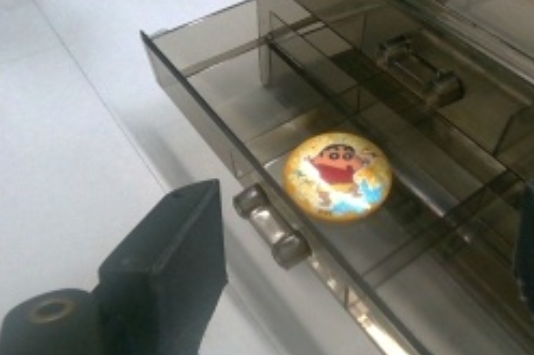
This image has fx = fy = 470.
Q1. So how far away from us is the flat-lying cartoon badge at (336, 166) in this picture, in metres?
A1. 0.189 metres

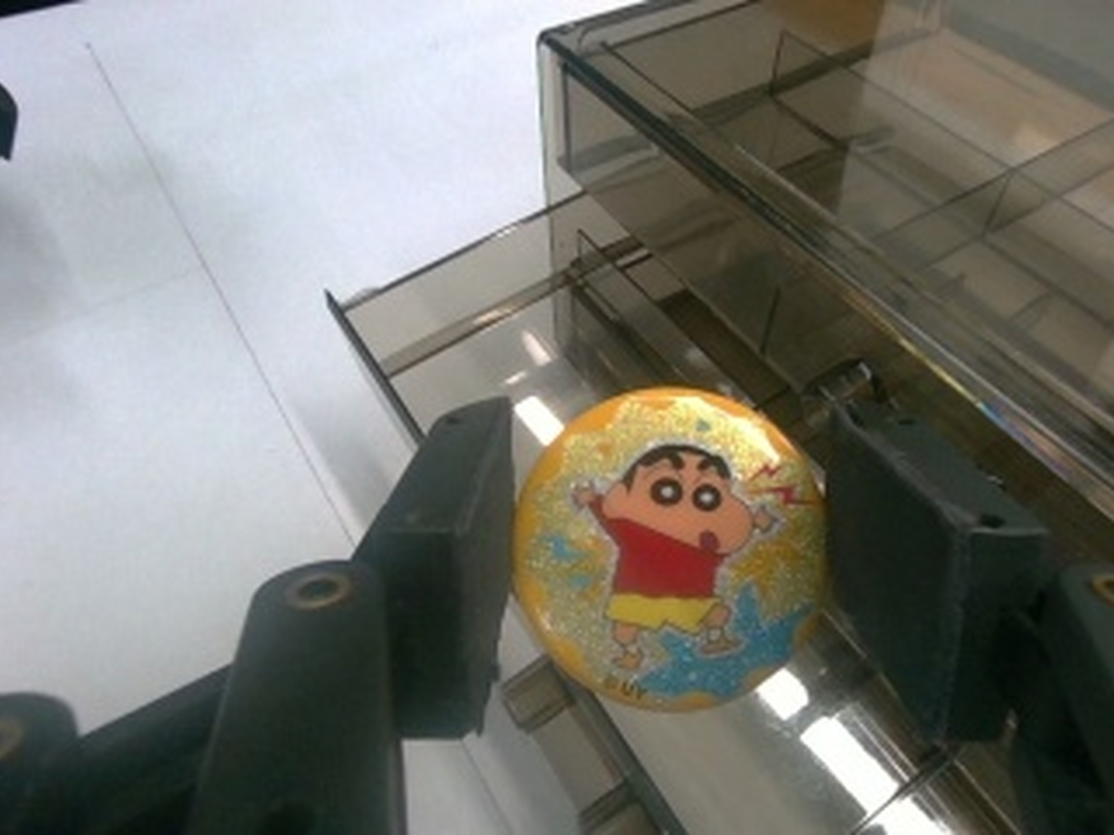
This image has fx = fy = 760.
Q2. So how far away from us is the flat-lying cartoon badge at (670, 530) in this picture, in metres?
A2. 0.085 metres

